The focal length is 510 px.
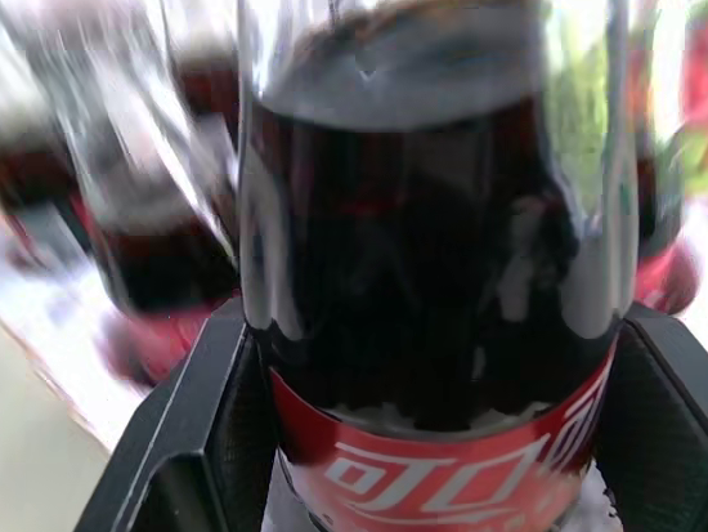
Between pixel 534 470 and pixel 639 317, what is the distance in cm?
2.9

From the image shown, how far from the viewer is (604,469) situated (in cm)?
7.3

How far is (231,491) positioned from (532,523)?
0.041 meters

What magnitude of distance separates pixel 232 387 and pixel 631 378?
0.053 meters

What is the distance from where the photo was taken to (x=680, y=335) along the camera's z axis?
71 mm

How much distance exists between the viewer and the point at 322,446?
6.4 centimetres

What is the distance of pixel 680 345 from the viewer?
0.225 ft

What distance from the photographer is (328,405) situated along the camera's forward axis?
61 millimetres

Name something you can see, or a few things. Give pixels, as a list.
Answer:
- cola bottle (433,291)

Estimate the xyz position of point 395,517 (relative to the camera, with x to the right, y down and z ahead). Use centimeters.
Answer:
(0.5, 3.3, 6.5)

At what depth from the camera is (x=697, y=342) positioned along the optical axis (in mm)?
69

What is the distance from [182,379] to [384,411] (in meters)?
0.027

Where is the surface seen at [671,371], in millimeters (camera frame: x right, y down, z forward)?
(40, 13, 64)

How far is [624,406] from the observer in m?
0.070

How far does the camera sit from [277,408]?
70 millimetres
